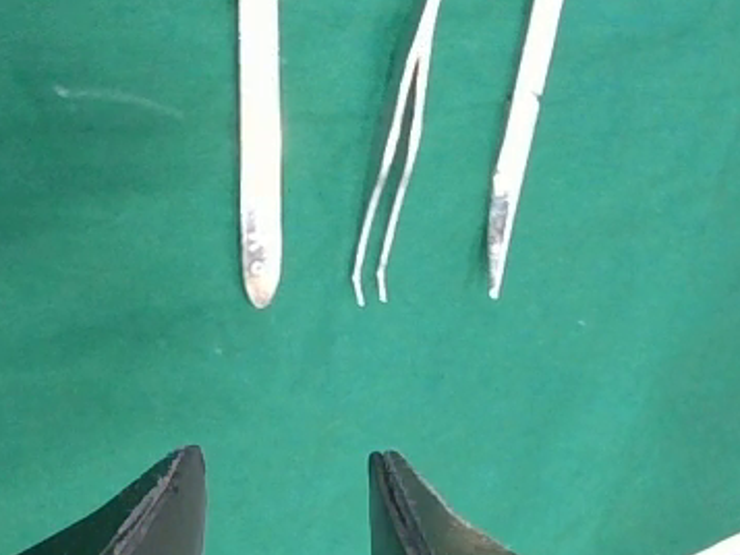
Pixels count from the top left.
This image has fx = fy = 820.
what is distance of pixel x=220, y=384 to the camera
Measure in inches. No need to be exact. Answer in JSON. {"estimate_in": 9}
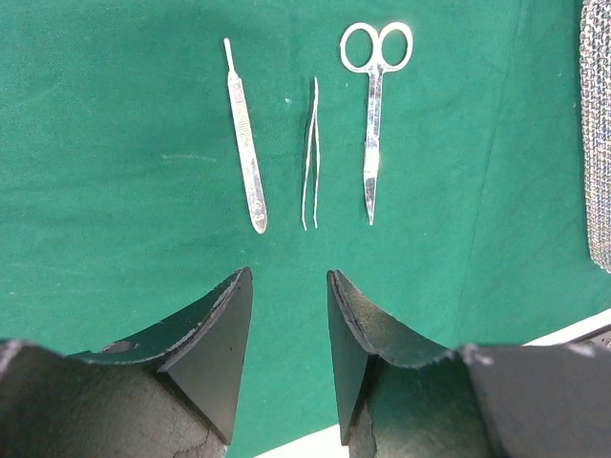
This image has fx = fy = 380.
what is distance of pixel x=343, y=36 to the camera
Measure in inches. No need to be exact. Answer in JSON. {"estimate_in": 9}
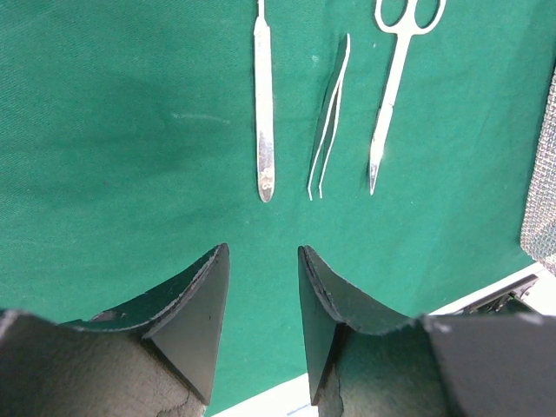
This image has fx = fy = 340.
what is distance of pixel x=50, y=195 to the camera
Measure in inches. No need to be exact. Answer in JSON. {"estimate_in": 6}
